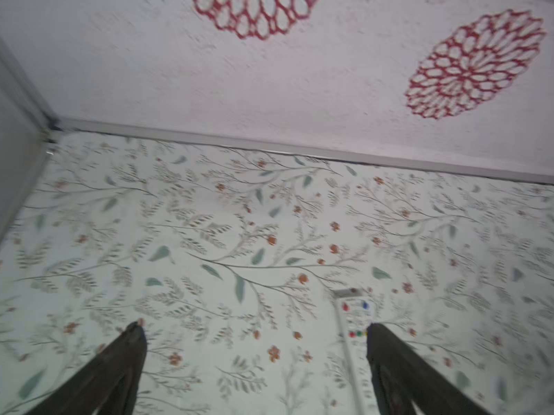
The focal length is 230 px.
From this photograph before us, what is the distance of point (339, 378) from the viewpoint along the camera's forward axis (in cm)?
31.7

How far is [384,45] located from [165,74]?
1.142 ft

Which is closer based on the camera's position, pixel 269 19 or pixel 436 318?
pixel 269 19

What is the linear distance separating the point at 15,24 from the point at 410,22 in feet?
1.842

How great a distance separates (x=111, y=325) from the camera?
0.289 meters

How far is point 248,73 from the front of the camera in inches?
15.05

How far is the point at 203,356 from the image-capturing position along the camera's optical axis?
0.296 meters

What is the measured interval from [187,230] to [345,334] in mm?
278

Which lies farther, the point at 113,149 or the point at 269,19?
the point at 113,149

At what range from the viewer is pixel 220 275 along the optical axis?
1.130 feet

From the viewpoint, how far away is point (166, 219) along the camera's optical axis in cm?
36.6

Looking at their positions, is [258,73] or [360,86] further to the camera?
[360,86]

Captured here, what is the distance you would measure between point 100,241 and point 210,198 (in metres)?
0.173

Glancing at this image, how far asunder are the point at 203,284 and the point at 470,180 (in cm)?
58.3

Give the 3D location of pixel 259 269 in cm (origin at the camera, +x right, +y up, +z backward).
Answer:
(-3.0, -9.0, -35.9)

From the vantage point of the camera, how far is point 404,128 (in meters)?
0.498

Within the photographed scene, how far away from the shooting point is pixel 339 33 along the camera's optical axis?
344 mm

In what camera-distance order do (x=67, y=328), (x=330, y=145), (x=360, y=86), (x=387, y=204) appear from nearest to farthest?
(x=67, y=328)
(x=360, y=86)
(x=387, y=204)
(x=330, y=145)

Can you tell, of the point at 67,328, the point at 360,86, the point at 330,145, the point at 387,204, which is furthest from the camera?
the point at 330,145

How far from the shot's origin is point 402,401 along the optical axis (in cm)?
7.9

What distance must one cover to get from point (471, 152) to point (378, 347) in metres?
0.639

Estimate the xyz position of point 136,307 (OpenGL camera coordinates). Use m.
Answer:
(-0.192, -0.127, -0.304)

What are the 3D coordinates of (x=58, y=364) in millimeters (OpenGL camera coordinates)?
(-263, -178, -262)
